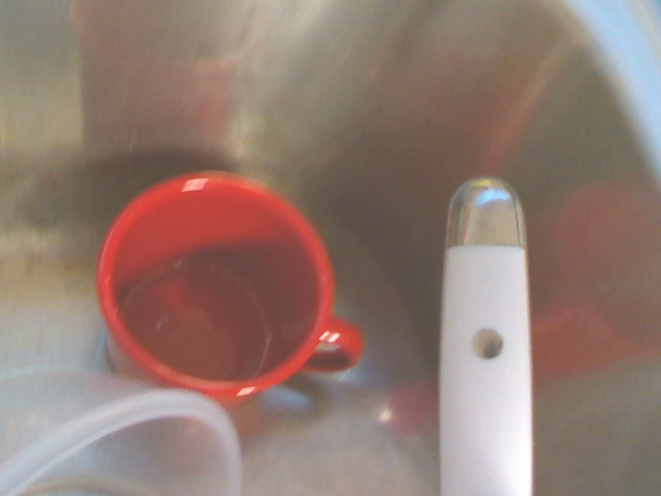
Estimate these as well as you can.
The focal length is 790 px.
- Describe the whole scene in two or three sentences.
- A glossy red mug stands upright in what looks like a stainless steel sink, with its handle pointing to the right. Part of a clear, curved plastic item shows at the lower left, and a white arm with a shiny rounded tip and a small round hole comes up from the bottom on the right. The metal around them carries blurry red reflections.
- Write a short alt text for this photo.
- A red mug and a clear plastic item sit in a shiny metal basin, with a white tool reaching in from below.
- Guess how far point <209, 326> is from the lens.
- 38.8 cm.
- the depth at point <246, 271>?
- 38.7 cm.
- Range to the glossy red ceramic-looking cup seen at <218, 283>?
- 39.4 cm.
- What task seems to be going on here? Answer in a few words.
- Possibly picking up dishes from a sink.
